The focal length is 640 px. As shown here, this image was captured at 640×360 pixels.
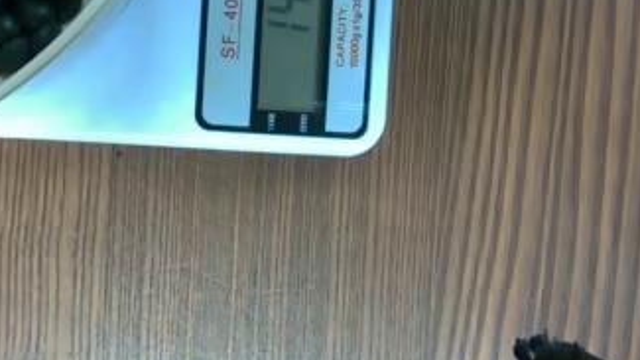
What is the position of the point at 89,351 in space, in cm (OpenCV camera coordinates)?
(-8.0, 5.9, 21.6)

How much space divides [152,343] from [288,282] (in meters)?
0.052

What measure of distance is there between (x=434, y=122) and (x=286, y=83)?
0.058 meters

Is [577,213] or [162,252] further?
[577,213]

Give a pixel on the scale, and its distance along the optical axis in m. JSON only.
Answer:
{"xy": [288, 4], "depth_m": 0.199}

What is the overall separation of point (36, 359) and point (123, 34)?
0.116 meters

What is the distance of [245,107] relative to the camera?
0.198 meters

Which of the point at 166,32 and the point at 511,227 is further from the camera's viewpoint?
the point at 511,227

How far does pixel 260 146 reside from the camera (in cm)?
20.0

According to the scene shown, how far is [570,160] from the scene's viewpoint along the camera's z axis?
237 millimetres

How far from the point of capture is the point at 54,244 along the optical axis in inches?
8.28

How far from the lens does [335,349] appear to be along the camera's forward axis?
230mm

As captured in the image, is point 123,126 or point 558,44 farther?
point 558,44

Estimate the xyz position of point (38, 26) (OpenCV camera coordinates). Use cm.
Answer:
(-7.4, -4.0, 15.7)

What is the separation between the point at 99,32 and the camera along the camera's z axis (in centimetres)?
18.6

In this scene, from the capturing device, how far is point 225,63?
0.639 ft

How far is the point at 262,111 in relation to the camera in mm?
199
